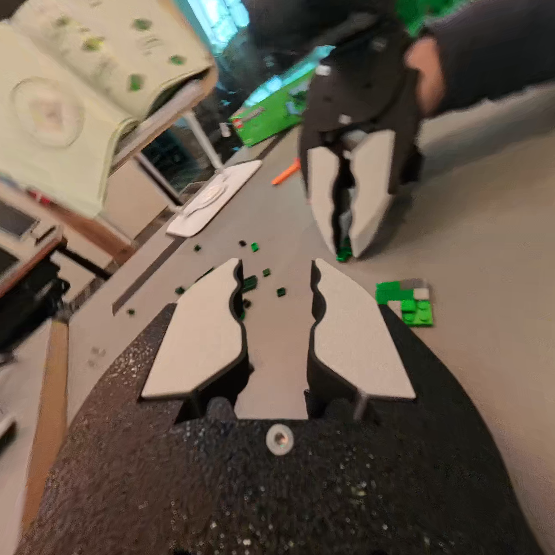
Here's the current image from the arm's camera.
Can you estimate how far the table at pixel column 465, row 210 is from the spot at pixel column 410, row 240? Measure in cm. Digits only.
4.4
Please verify whether the lens is less than 10 centimeters from the spot at pixel column 77, row 125. (yes/no)
no
Let me know the depth of the table at pixel column 465, row 210. Measure in cm. Digits only.
18.0
Range to the spot at pixel column 322, row 334? Measure in cm. Digits only.
8.0
How far away does the spot at pixel column 328, row 391 sit from the point where this was shot? Measure in cm. Digits only.
7.2
Checking: how far is the spot at pixel column 399, row 352 from my camera right now? Measure in cm. Digits only.
7.4
Identify the one closer to the camera: the spot at pixel column 410, row 240 or the spot at pixel column 25, row 205.
spot at pixel column 410, row 240
